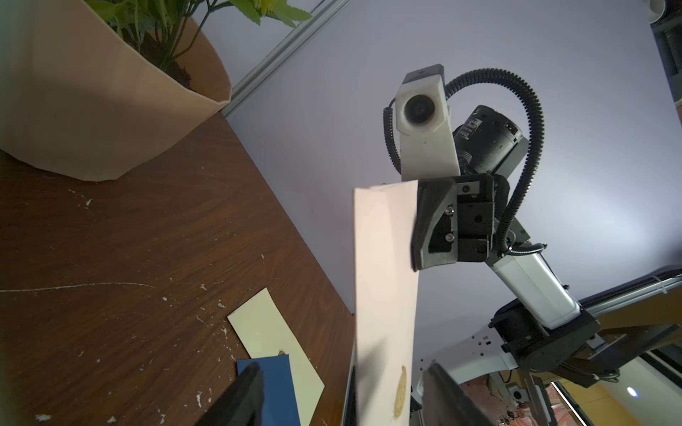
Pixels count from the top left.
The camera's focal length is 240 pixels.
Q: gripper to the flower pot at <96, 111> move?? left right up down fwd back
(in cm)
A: 21.1 to the left, 8.2 up and 16.6 forward
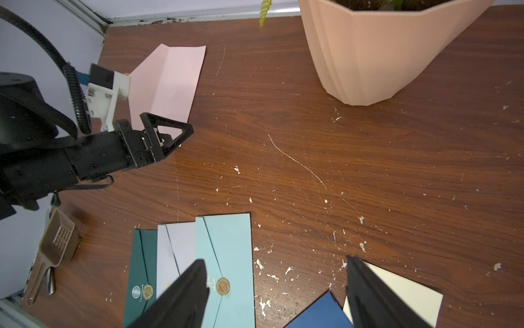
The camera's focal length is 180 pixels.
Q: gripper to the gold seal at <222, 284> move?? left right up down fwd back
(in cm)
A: 7.8 to the left, 22.4 down and 13.2 forward
